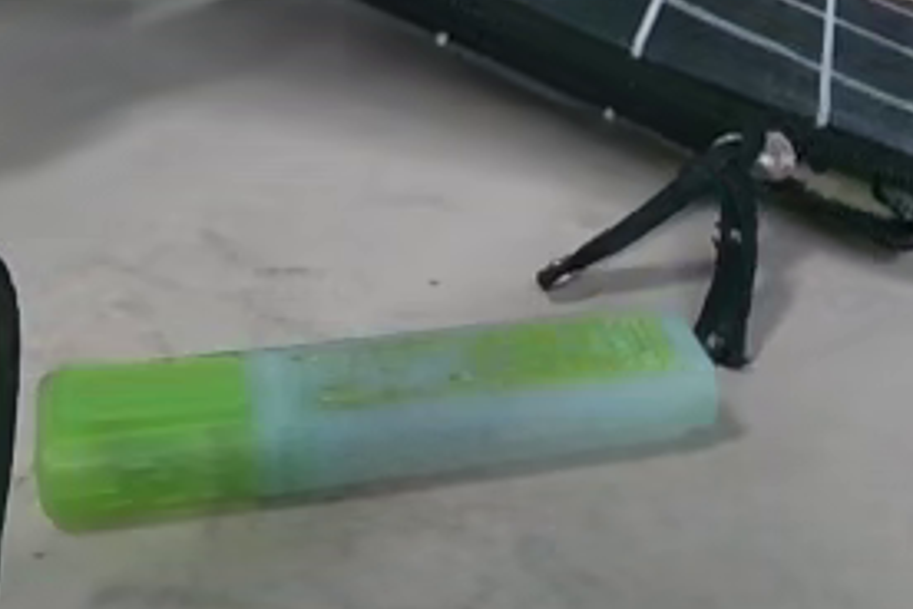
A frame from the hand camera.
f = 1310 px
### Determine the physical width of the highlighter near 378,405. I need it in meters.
That'd be about 0.025 m.

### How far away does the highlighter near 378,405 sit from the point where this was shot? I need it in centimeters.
Somewhere near 21.5 cm.

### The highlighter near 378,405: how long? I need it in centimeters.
I'd put the highlighter near 378,405 at 11.3 cm.

